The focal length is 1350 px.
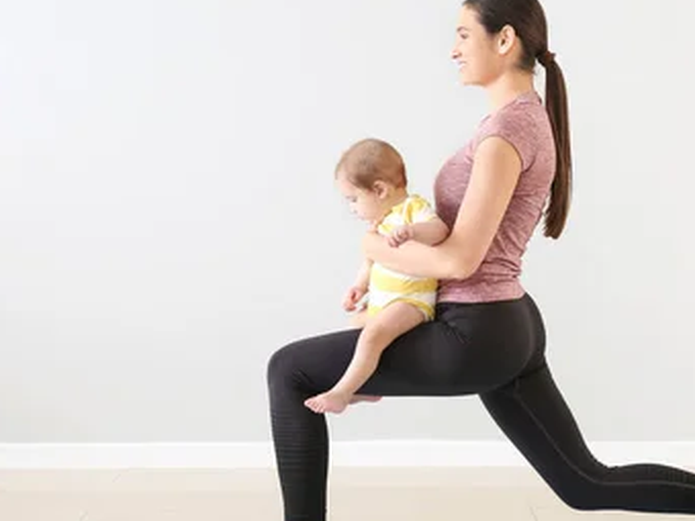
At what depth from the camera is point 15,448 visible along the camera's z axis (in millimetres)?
4278

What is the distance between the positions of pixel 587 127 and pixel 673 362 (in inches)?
31.1

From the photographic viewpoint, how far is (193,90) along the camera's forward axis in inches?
165

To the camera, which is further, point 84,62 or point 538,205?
point 84,62

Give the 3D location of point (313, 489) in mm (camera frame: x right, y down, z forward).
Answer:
(-69, 476, 2837)

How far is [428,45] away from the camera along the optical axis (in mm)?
4159

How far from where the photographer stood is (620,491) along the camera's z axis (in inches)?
112

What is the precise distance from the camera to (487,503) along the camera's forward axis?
12.4ft

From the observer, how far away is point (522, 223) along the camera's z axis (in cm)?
278

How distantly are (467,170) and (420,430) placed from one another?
164 cm

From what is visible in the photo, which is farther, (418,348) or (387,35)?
(387,35)

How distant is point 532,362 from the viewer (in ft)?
9.33

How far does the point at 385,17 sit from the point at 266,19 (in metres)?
0.36

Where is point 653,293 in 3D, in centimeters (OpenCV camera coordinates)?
(96, 10, 419)

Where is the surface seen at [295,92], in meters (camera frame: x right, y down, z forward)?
(-0.16, -0.52, 4.18)

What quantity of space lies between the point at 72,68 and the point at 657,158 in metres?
1.83

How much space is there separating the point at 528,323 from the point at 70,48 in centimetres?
203

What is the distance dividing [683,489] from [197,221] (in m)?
1.90

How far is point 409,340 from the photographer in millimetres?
2754

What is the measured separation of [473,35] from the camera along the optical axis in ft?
9.02

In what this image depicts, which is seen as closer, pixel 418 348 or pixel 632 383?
pixel 418 348
